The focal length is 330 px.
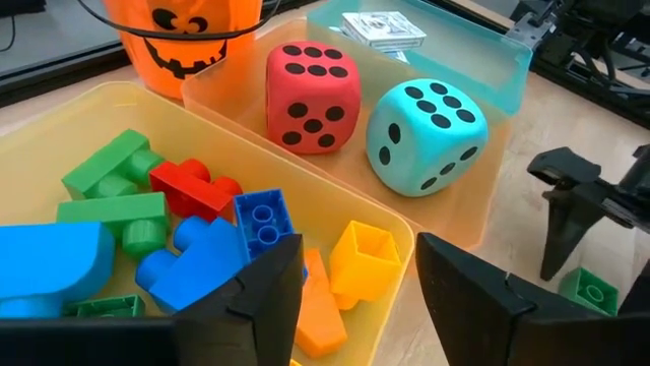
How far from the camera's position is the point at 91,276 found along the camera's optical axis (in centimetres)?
18.1

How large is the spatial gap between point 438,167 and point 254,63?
207 millimetres

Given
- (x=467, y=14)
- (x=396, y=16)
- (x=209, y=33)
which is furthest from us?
(x=467, y=14)

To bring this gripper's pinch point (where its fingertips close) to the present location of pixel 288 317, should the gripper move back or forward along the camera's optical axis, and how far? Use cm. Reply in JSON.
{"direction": "back", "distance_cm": 2.6}

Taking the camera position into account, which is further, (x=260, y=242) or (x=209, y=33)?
(x=209, y=33)

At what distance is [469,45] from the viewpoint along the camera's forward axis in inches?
18.27

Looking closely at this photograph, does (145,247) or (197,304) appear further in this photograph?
(145,247)

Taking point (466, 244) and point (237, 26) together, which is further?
point (237, 26)

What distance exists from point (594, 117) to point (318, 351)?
53.7 cm

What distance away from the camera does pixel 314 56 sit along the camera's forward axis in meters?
0.29

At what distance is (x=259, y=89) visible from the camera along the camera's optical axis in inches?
14.17

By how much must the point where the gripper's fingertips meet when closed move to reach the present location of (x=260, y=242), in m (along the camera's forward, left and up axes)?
(0.094, 0.052, -0.015)

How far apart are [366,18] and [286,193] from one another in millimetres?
282

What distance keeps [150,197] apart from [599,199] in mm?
334

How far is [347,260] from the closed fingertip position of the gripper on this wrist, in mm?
96

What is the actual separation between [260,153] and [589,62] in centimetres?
56.5

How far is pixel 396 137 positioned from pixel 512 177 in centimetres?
17.5

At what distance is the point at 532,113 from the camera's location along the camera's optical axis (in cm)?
46.0

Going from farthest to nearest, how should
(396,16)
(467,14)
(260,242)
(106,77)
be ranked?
(467,14) → (396,16) → (106,77) → (260,242)

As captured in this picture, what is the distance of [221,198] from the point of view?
9.41 inches

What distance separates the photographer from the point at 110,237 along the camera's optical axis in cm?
20.2

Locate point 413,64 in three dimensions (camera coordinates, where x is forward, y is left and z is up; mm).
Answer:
(461, -121, 172)

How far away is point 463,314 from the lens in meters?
0.08

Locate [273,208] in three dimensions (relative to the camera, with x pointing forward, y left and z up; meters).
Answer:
(0.223, 0.036, -0.015)

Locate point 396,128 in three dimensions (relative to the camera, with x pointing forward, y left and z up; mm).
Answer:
(279, -58, 49)

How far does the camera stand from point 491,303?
0.212 ft

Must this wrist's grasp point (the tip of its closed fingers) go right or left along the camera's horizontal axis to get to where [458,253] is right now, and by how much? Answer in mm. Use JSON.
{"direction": "right", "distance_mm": 24}
